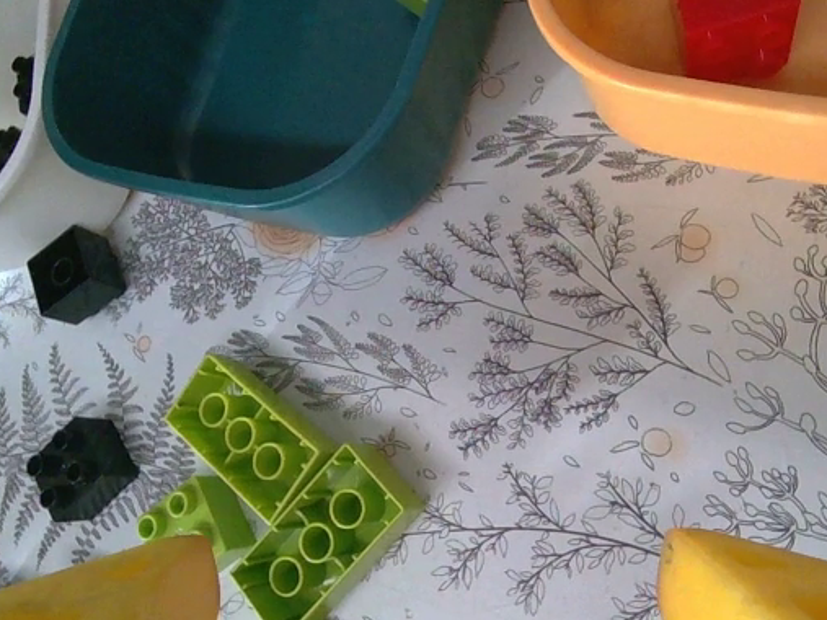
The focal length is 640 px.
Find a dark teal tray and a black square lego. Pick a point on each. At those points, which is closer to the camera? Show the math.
Dark teal tray: pixel (242, 74), depth ≈ 29.6 cm
Black square lego: pixel (84, 469), depth ≈ 25.4 cm
Compare the depths: 25.4 < 29.6
Closer: black square lego
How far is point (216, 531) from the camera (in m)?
0.23
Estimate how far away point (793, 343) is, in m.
0.20
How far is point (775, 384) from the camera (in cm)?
19.5
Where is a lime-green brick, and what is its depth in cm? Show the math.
Location: (203, 506)
Edge pixels: (171, 494), (226, 567)
Span in the image = √((226 - 171)² + (567 - 494)²) = 91 px
Actual span ≈ 3.4 cm
Distance from the camera = focal length · actual span / span in the image = 640 · 3.4 / 91 = 23.9 cm
